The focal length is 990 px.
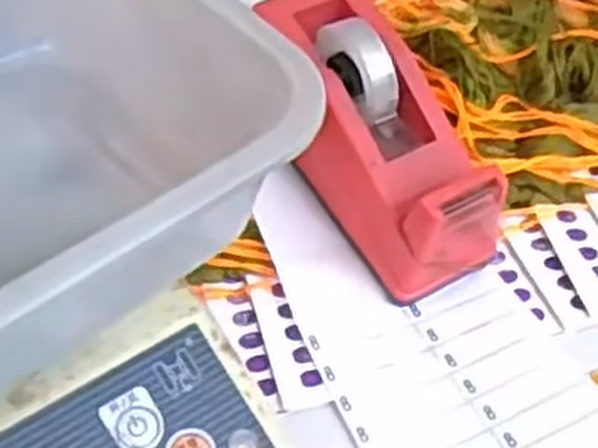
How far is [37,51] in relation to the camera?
464 millimetres

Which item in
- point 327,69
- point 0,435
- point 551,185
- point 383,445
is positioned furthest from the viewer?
point 551,185

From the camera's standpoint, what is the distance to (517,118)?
1.685ft

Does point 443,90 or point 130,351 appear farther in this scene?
point 443,90

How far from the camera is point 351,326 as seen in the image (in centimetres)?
45.2

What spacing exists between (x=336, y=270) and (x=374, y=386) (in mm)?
62

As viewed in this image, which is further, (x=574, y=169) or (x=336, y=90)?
(x=574, y=169)

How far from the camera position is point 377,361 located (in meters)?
0.44

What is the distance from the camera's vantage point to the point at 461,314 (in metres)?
0.46

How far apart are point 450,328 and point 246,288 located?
99 mm

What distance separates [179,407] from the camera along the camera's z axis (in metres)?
0.38

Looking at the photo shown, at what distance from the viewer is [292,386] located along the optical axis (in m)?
0.44

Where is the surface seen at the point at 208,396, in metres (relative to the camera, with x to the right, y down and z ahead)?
(-0.034, 0.067, 0.387)

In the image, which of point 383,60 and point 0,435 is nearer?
point 0,435

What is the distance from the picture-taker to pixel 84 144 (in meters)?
0.44

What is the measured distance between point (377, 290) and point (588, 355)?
0.10 m

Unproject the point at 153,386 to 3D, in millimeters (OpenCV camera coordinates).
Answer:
(-55, 62, 384)

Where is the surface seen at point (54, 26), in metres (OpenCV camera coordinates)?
(-0.110, -0.089, 0.460)

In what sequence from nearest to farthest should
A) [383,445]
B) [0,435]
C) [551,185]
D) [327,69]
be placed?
[0,435] → [383,445] → [327,69] → [551,185]

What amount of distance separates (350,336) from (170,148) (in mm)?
115

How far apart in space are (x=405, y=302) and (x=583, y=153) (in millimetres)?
141

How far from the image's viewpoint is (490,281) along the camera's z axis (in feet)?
1.56

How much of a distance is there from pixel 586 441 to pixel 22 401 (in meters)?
0.22
